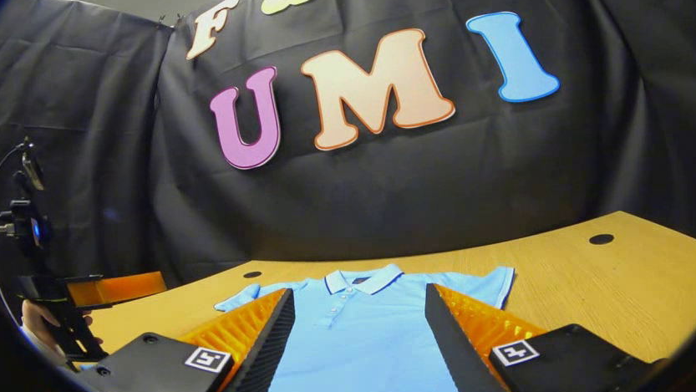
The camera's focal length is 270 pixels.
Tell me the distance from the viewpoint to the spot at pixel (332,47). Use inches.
25.3 in

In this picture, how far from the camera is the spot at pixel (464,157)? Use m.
0.572 m

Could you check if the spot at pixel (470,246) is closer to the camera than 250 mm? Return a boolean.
False

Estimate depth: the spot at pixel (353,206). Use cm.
68.5 cm

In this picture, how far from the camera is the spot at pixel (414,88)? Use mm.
588 mm

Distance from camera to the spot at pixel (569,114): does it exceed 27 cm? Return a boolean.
True

